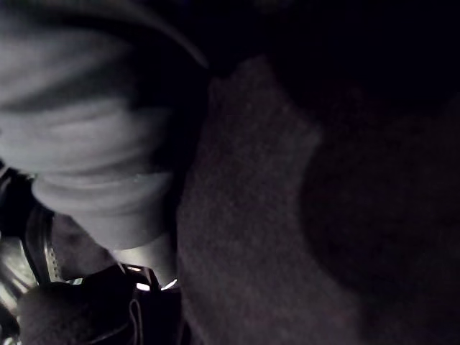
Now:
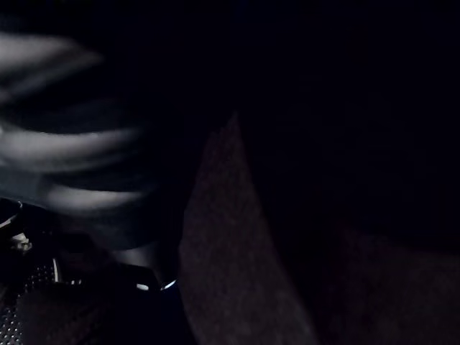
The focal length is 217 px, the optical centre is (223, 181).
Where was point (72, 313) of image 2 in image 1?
on the gripper
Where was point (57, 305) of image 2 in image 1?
on the gripper
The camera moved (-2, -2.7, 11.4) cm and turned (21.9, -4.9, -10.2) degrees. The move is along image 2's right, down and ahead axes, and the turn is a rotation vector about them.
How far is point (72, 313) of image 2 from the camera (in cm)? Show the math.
Match in image 1: it moves with the camera, so can't triangulate
Estimated depth ≈ 6.3 cm
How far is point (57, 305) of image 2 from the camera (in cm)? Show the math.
Match in image 1: it moves with the camera, so can't triangulate
Estimated depth ≈ 6.5 cm
